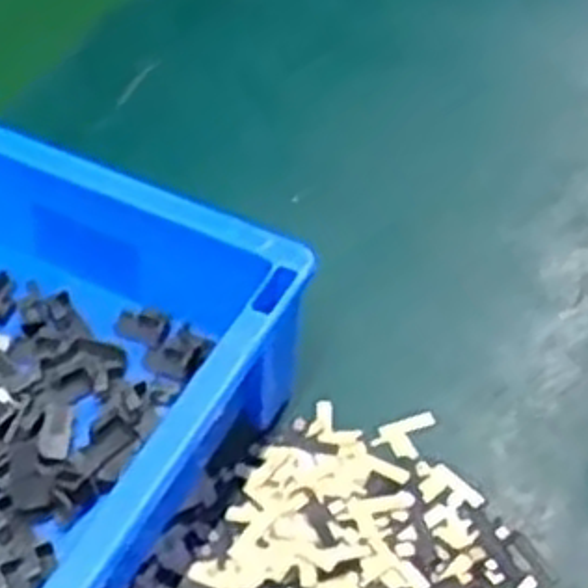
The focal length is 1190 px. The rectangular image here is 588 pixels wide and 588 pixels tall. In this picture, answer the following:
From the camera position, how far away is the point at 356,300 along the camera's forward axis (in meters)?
0.51

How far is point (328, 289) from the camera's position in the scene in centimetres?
50.5

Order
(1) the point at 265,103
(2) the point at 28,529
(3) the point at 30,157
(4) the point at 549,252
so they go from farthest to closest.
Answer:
(1) the point at 265,103
(4) the point at 549,252
(3) the point at 30,157
(2) the point at 28,529

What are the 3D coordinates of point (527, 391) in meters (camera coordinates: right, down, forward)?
(0.093, 0.039, 0.479)

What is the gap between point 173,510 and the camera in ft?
1.42

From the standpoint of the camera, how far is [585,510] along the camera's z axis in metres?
0.44

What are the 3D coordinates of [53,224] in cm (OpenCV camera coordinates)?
(-9.5, -2.8, 47.2)

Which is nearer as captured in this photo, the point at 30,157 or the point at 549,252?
the point at 30,157

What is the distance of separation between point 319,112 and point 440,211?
8.7 cm

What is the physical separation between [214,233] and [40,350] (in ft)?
0.27

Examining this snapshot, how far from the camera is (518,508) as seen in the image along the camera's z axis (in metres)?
0.44

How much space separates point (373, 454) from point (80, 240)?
0.462 ft

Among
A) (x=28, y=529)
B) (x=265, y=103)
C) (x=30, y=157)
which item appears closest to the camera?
(x=28, y=529)

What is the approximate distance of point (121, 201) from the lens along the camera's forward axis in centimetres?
44.6

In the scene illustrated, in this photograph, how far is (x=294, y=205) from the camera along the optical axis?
54.1 centimetres

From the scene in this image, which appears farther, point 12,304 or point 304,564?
point 12,304

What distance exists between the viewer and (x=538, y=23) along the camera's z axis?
66.7cm

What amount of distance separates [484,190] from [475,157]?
2.2cm

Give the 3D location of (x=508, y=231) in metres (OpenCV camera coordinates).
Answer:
(0.099, -0.029, 0.548)

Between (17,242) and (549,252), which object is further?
(549,252)

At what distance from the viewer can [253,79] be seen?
2.021 feet
